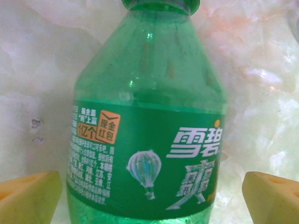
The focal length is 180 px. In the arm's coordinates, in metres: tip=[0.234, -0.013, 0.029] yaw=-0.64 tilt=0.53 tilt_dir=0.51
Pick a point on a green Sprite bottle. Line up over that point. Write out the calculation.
Green Sprite bottle: at (149, 93)
Spot straight below the gripper: (151, 169)
Gap right in the image ≈ -0.007 m
Gap up in the image ≈ 0.037 m
Image right, in the arm's axes = (cos(yaw), sin(yaw)) = (cos(-0.64), sin(-0.64)) = (0.802, -0.597)
Image up, in the arm's axes = (-sin(yaw), cos(yaw)) = (0.597, 0.802)
Move = gap right * image right + gap up * image up = -0.007 * (0.802, -0.597) + 0.037 * (0.597, 0.802) = (0.016, 0.034) m
Target = tip + move = (0.234, -0.013) + (0.016, 0.034) = (0.250, 0.021) m
Length of the move = sqrt(0.016^2 + 0.034^2) = 0.038 m
Already lined up (within 0.02 m)? 0.038 >= 0.02, so no
